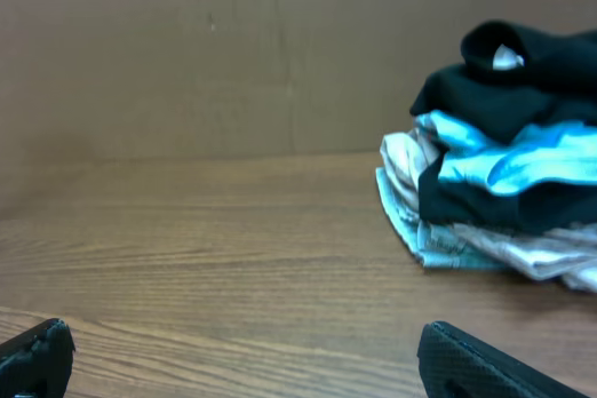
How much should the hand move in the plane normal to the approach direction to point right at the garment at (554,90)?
23.6cm to the right and 3.3cm up, roughly.

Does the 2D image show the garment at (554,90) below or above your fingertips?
The garment at (554,90) appears above the fingertips in the 2D image.

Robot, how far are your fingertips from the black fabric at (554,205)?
That's about 30.3cm.

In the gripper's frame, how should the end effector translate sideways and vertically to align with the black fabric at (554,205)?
The gripper should go 23.5cm to the right and 4.6cm down.

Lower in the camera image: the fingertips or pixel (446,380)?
In the camera image, pixel (446,380) appears lower than the fingertips.

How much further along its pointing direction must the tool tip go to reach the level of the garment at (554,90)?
Around 22.3cm forward.

